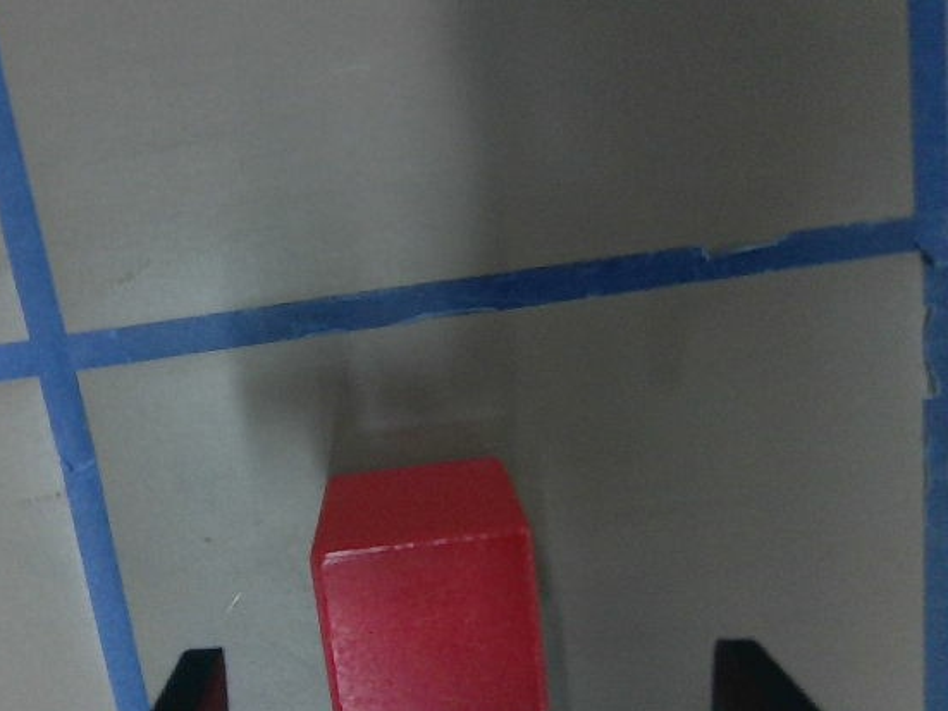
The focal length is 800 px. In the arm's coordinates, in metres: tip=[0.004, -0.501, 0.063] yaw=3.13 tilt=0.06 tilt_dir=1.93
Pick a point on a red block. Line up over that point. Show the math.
Red block: at (432, 605)
Going straight down, the gripper lands at: (456, 617)
Gap right in the image ≈ -0.005 m
Gap up in the image ≈ 0.003 m
Image right, in the arm's axes = (cos(yaw), sin(yaw)) = (cos(3.13), sin(3.13)) = (-1.000, 0.012)
Image up, in the arm's axes = (-sin(yaw), cos(yaw)) = (-0.012, -1.000)
Move = gap right * image right + gap up * image up = -0.005 * (-1.000, 0.012) + 0.003 * (-0.012, -1.000) = (0.005, -0.003) m
New position = tip + move = (0.004, -0.501) + (0.005, -0.003) = (0.009, -0.504) m
Distance to move = sqrt(0.005^2 + (-0.003)^2) = 0.006 m
Lined up already (within 0.02 m)? 0.006 < 0.02, so yes
